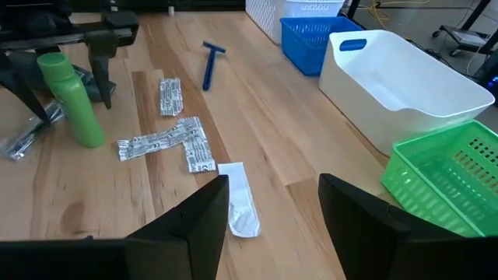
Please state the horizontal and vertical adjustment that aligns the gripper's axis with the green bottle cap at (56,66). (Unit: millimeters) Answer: left 176 and up 40
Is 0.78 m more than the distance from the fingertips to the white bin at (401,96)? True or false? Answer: true
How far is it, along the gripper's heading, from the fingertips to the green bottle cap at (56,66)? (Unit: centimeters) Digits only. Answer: 12.1
